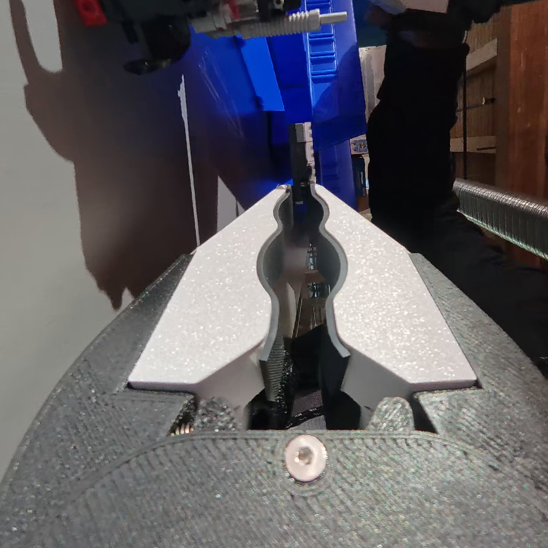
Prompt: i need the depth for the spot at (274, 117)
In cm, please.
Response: I'd say 36.2 centimetres.

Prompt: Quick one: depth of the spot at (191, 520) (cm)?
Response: Its depth is about 5.1 centimetres.

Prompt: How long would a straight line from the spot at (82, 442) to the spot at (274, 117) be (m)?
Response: That's roughly 0.362 metres.

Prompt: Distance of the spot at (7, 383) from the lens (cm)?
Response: Depth: 6.9 centimetres.

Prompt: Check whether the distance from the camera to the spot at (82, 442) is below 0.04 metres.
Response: no

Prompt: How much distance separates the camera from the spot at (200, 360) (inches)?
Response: 2.9 inches.

